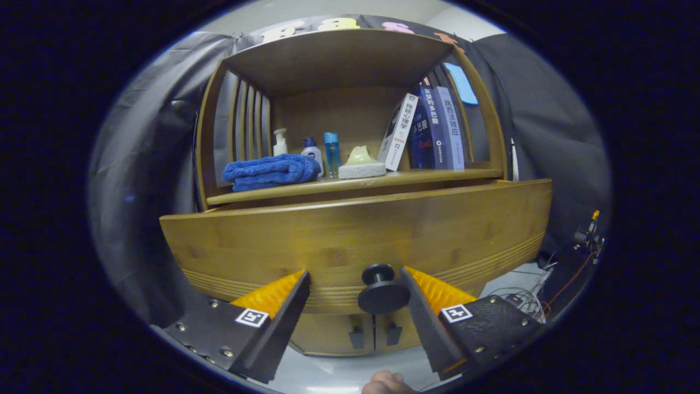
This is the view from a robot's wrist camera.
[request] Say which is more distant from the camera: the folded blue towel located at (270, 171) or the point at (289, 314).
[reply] the folded blue towel located at (270, 171)
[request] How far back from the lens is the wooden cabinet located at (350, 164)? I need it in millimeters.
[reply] 270 mm
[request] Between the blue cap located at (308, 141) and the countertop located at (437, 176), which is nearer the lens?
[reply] the countertop
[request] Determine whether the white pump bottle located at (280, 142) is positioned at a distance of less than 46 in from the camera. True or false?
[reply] true
